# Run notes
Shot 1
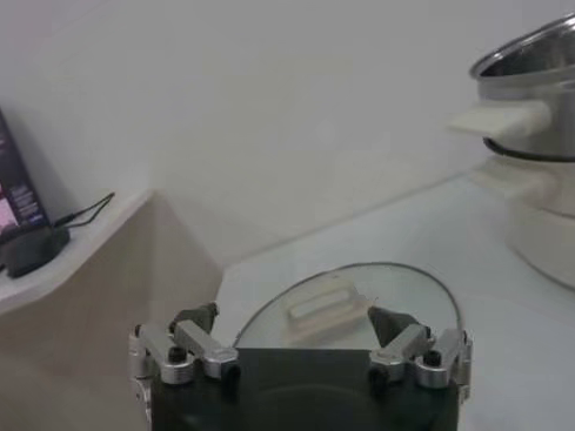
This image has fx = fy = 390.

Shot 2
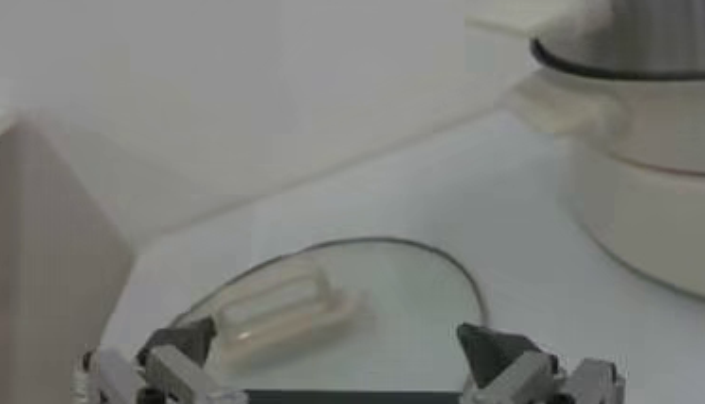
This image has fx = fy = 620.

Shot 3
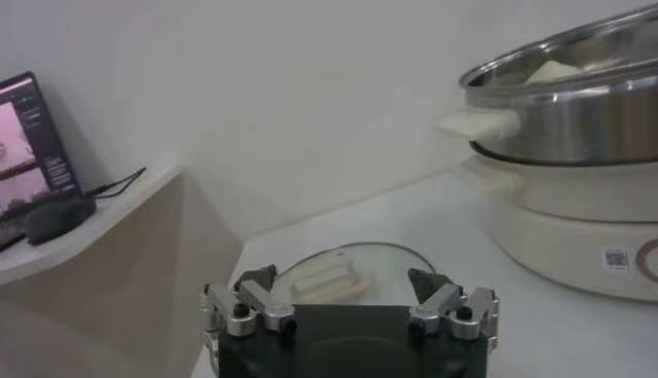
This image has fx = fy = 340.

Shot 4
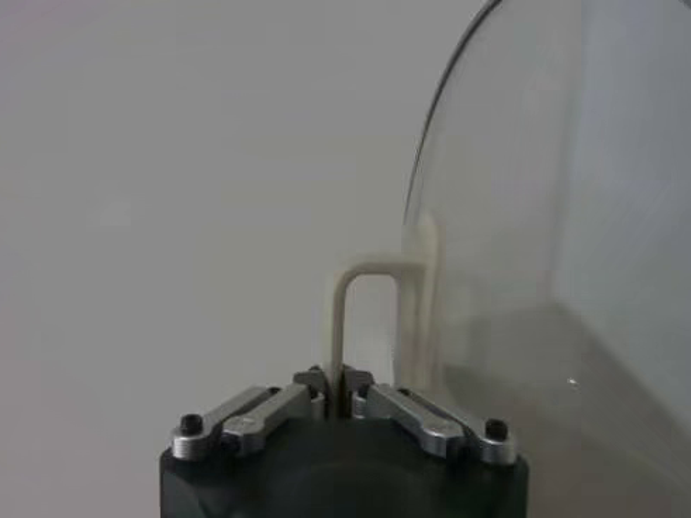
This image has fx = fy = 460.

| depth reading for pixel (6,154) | 48.9 centimeters. |
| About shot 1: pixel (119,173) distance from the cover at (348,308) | 50.4 centimeters. |
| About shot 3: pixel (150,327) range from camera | 81.8 centimeters. |
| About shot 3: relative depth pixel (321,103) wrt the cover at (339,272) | 23.3 centimeters. |
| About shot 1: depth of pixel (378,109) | 67.0 centimeters. |
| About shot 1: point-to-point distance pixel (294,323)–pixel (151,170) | 42.6 centimeters. |
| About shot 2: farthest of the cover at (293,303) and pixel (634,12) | The cover at (293,303). |
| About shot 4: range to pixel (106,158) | 48.6 centimeters. |
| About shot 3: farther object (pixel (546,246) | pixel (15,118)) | Pixel (15,118). |
